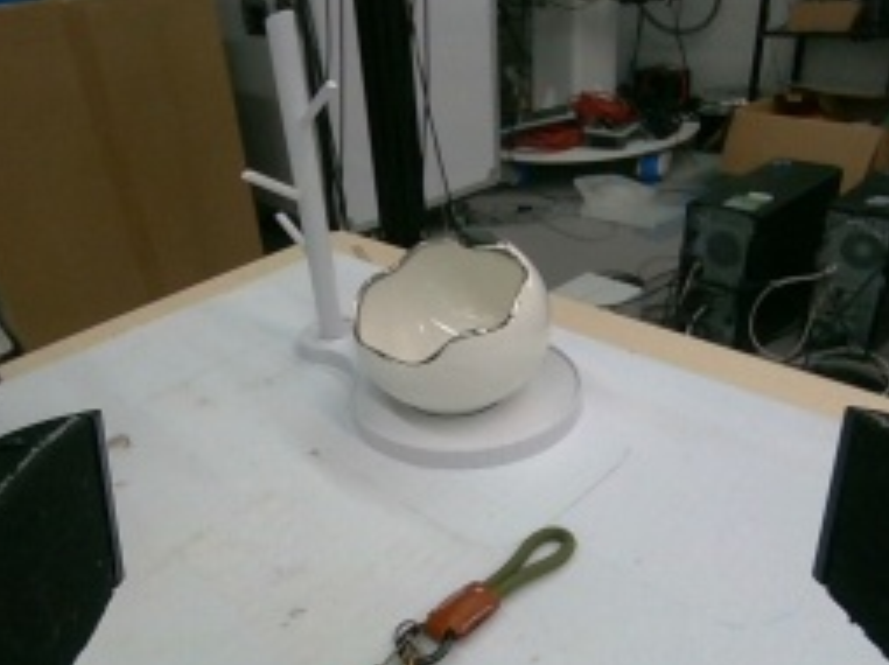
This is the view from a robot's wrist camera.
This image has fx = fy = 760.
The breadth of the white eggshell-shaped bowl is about thirteen centimetres.
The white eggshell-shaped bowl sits fifty-six centimetres from the camera.
